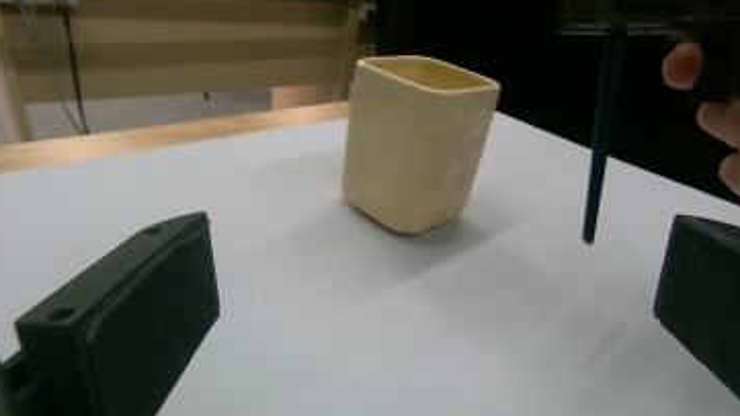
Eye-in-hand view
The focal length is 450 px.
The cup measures 9.8cm across.
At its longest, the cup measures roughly 13.9cm.
